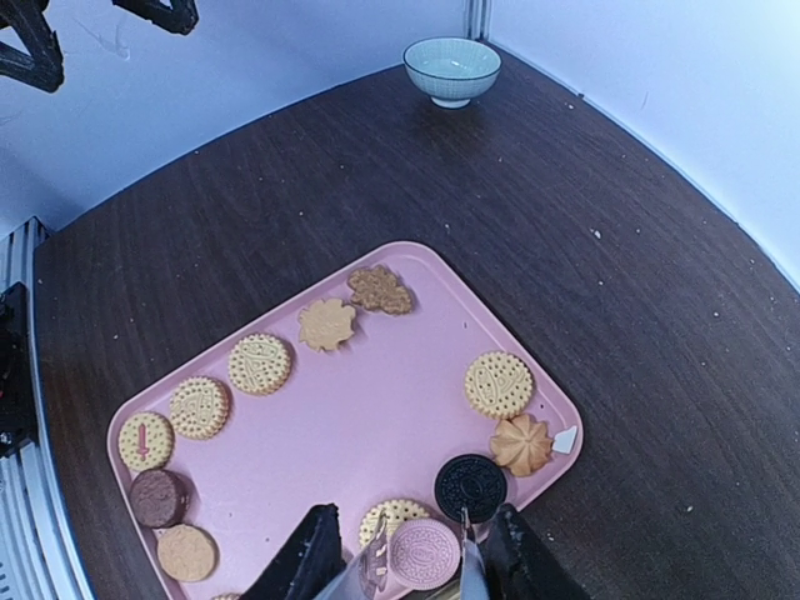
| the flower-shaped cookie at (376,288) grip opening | 4 cm |
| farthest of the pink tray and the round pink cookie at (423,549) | The pink tray |
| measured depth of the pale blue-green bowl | 46 cm |
